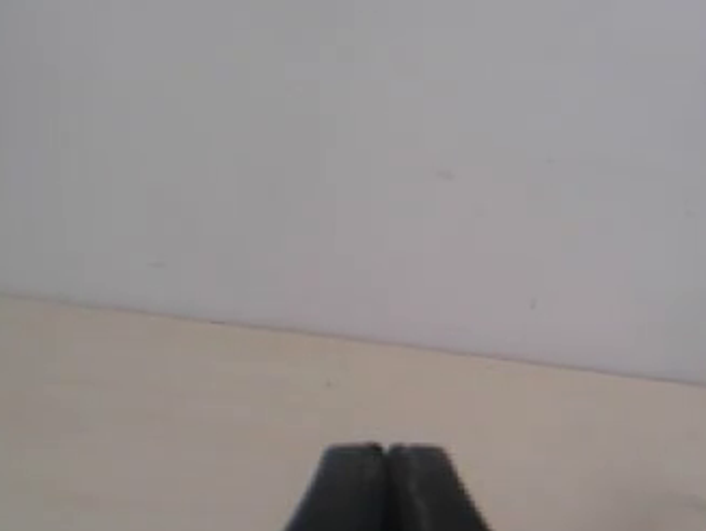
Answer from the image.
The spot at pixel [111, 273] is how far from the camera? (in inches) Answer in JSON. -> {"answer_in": 26.9}
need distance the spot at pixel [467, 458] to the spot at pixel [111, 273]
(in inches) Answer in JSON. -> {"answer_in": 10.1}
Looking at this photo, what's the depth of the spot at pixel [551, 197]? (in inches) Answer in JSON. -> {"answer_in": 26.1}
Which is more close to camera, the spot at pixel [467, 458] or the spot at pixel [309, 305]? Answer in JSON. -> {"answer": "spot at pixel [467, 458]"}
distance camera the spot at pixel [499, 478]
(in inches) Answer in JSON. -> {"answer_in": 23.0}
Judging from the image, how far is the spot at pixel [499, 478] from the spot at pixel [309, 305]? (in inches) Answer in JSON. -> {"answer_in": 7.2}
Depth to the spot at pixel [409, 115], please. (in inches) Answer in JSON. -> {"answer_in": 25.0}
